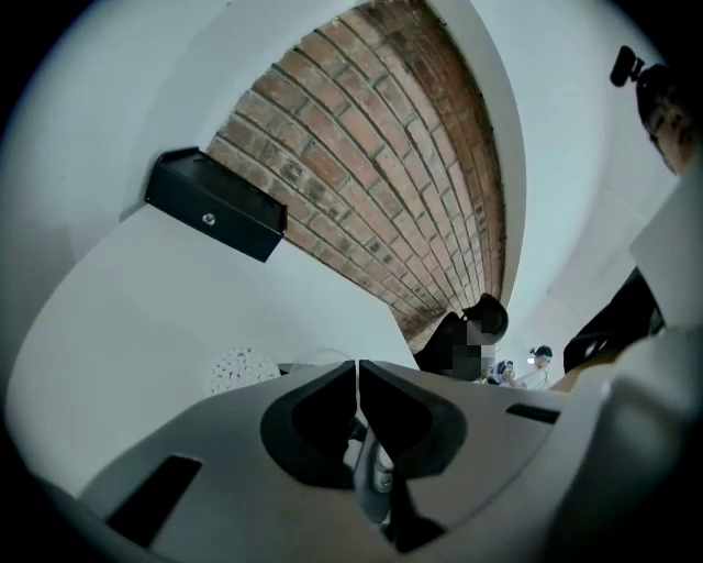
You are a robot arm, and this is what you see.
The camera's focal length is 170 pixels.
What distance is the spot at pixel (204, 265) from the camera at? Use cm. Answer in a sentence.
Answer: As far as I can tell, the spot at pixel (204, 265) is 19.3 cm from the camera.
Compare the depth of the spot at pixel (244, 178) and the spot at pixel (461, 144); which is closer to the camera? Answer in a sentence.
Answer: For the spot at pixel (244, 178) versus the spot at pixel (461, 144), closer to the camera is the spot at pixel (244, 178).
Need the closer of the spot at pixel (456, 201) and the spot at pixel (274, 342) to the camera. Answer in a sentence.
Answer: In the depth comparison of the spot at pixel (456, 201) and the spot at pixel (274, 342), the closer one is the spot at pixel (274, 342).
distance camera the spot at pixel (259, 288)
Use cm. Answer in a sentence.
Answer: The estimated depth of the spot at pixel (259, 288) from the camera is 25.7 cm.
